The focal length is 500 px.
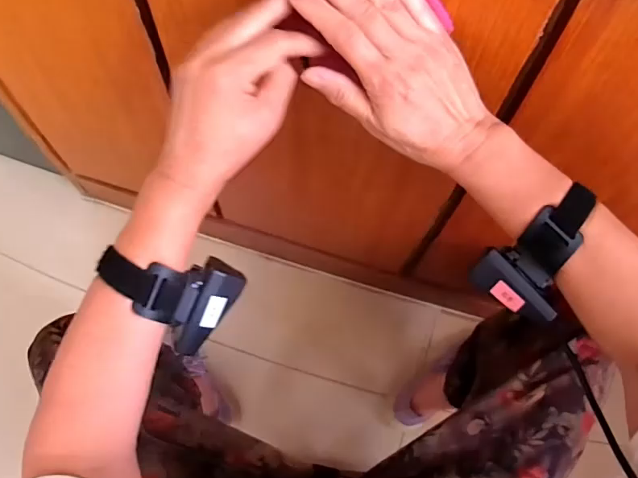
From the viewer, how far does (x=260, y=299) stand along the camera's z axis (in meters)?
1.016

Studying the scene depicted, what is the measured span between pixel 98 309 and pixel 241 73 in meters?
0.165

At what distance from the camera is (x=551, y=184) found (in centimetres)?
29.9

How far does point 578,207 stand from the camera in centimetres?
28.6

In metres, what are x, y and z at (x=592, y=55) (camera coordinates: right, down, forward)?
(0.194, -0.128, 0.295)

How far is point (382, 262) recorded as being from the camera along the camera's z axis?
785mm

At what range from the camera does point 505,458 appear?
478 millimetres

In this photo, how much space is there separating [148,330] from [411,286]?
610 millimetres

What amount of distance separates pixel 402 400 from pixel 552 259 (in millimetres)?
590

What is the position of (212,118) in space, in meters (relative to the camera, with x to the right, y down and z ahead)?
(-0.062, -0.069, 0.278)

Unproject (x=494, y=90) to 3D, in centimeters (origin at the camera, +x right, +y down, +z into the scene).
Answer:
(13.8, -11.6, 36.1)

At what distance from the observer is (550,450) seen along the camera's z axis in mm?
464

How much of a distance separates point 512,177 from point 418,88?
0.083m

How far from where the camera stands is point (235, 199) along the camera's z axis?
2.535 feet

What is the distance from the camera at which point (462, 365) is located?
2.153 feet

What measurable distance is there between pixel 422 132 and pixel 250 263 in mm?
706

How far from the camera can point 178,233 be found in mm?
301

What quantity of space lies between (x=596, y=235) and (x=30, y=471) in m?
0.393
